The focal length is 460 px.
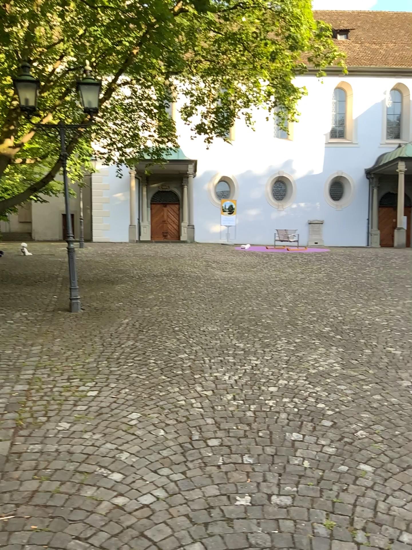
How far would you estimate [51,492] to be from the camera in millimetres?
2297

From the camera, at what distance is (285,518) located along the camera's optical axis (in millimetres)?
2080

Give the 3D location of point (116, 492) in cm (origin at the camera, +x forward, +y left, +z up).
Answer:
(229, 45, -111)

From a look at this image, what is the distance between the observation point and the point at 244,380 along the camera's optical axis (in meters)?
3.87

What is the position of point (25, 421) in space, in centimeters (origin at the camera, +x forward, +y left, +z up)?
(314, 123, -104)

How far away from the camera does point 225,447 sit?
2727 mm

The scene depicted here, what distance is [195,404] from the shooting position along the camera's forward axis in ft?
11.1

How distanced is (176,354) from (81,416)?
62.1 inches

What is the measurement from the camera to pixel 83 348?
491cm

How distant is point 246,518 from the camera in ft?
6.84

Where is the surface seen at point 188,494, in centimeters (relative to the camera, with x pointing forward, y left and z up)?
(227, 8, -111)

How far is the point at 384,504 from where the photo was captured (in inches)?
85.2

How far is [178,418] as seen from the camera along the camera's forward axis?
3117mm

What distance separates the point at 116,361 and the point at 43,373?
0.69 m
